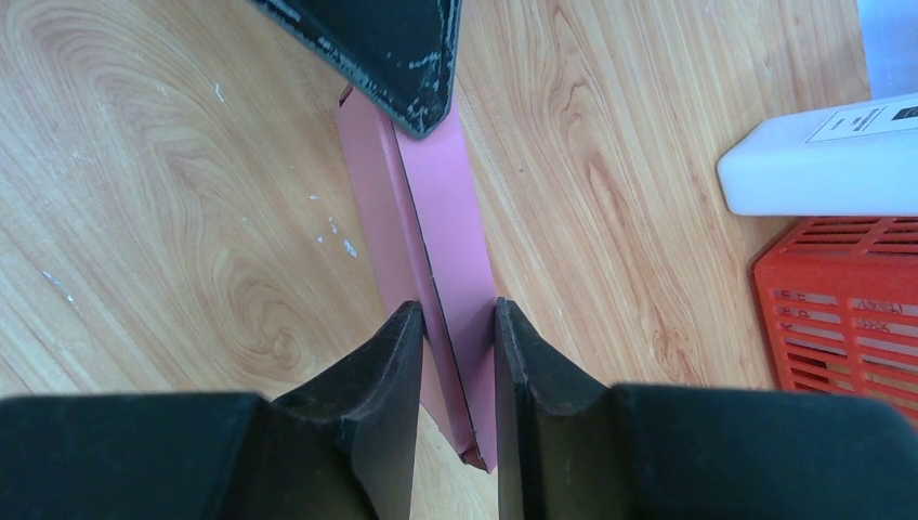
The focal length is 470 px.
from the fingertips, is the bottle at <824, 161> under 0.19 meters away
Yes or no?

No.

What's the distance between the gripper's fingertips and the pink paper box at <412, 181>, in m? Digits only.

0.044

